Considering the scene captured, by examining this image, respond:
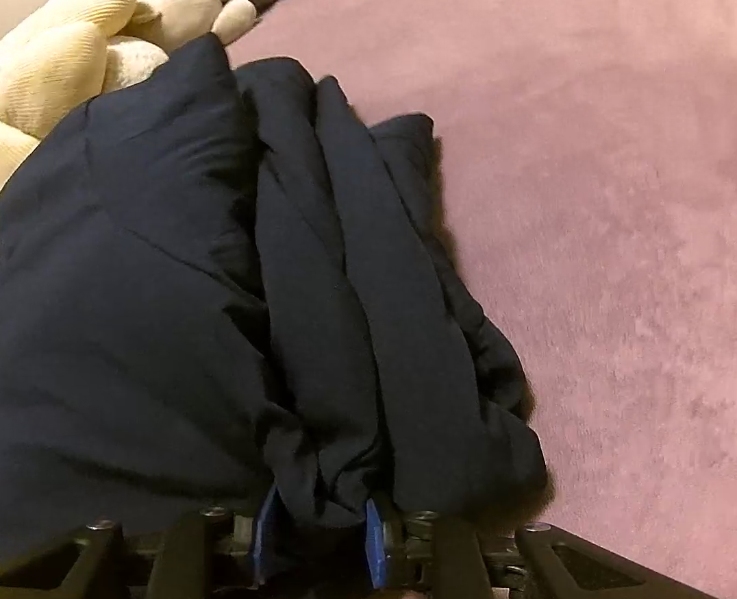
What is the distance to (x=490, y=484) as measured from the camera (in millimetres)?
120

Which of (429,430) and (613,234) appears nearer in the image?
(429,430)

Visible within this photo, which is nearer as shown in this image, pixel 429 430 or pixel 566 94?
pixel 429 430

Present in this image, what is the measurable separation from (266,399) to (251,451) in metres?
0.015

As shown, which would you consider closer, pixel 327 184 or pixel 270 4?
pixel 327 184

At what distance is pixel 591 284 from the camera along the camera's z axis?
18.7 centimetres

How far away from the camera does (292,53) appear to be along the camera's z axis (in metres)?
0.487

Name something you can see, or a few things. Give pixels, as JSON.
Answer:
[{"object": "dark garment", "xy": [190, 291]}]

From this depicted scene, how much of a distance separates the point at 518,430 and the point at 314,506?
0.057m

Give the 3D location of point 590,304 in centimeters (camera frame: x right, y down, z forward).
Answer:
(8.5, 0.0, 18.2)

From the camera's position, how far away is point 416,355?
13.7cm

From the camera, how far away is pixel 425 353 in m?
0.137

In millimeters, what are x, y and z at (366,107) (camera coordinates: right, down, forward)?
(1, -136, 345)

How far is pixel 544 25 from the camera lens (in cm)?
31.7

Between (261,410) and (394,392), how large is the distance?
3.5 centimetres

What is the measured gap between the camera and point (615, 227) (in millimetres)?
198

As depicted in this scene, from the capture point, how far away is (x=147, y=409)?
0.449 ft

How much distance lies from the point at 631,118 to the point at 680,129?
0.091 feet
